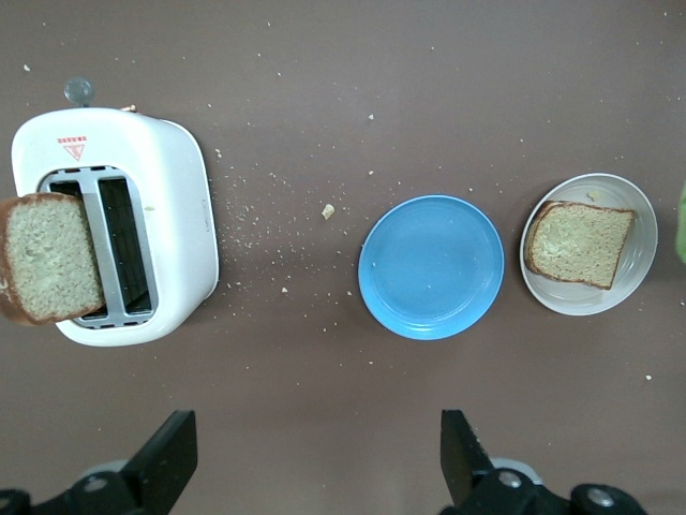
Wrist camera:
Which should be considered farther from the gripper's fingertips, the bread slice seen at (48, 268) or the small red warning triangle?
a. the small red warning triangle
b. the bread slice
a. the small red warning triangle
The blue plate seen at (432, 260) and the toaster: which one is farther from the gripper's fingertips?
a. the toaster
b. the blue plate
b. the blue plate
